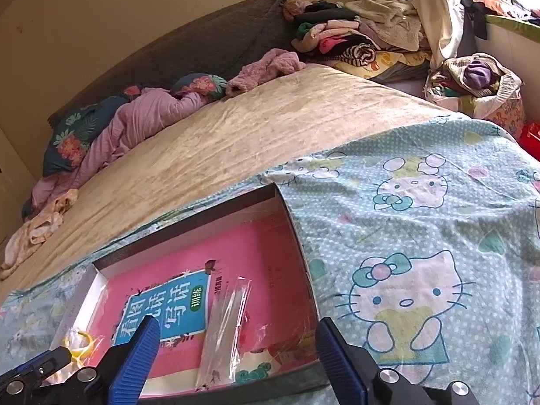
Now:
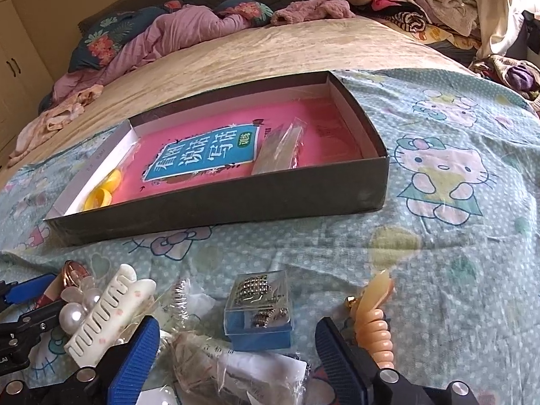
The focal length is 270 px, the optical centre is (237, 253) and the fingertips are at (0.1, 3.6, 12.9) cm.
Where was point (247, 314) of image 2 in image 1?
out of view
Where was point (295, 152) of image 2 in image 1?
[238, 333]
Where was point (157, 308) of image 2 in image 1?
out of view
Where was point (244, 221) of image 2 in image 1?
out of view
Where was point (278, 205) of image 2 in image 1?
[230, 393]
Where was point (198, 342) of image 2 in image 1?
out of view
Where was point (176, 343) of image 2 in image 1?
out of view
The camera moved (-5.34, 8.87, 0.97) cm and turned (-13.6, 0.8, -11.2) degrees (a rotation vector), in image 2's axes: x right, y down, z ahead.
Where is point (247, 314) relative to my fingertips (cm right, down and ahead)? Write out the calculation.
In image 1: out of view, so can't triangulate
Depth by eye ≈ 12.9 cm
Right of the camera = (x − centre x) × depth / focal length = (247 − 237) × 12.9 / 270 = 0.5 cm
Down from the camera = (y − centre y) × depth / focal length = (314 − 253) × 12.9 / 270 = 2.9 cm
Offset = (right, down, depth) − fingertips = (0.5, 2.9, 12.9) − (0.1, 3.6, 12.9) = (0.4, -0.7, 0.0) cm
Is that point where the fingertips would close? yes
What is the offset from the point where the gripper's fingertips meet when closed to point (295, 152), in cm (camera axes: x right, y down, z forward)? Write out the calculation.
In image 1: (238, 333)
Lens distortion: too large to triangulate
Depth by eye ≈ 19.2 cm
Right of the camera ≈ 4.4 cm
Down from the camera ≈ -7.7 cm
Offset = (right, down, depth) − fingertips = (4.4, -7.7, 19.2) − (0.1, 3.6, 12.9) = (4.3, -11.3, 6.3) cm
Is that point where the fingertips would close? no
